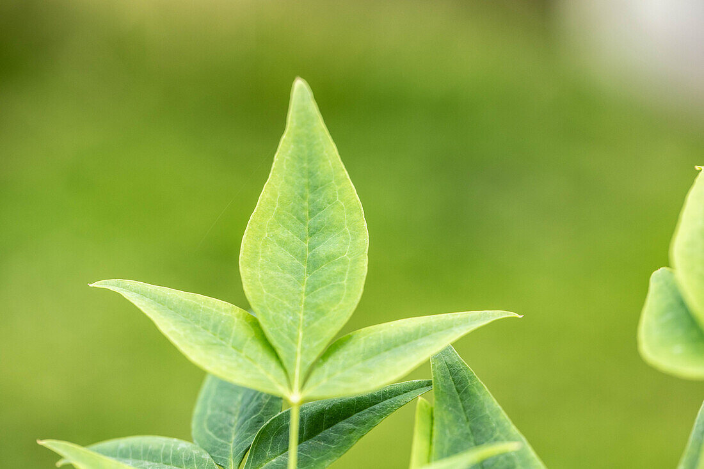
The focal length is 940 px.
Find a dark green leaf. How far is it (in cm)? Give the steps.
Pixel: (329, 427)
Endpoints: (246, 462), (429, 384)
Size in the image = √((429 - 246)² + (462 - 384)²) = 199 px
Real size ≈ 4.2 cm
Distance = focal length × real size / size in the image = 940 × 4.2 / 199 = 19.8 cm
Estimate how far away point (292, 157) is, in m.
0.178
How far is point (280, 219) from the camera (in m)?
0.185
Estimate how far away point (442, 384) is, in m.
0.178
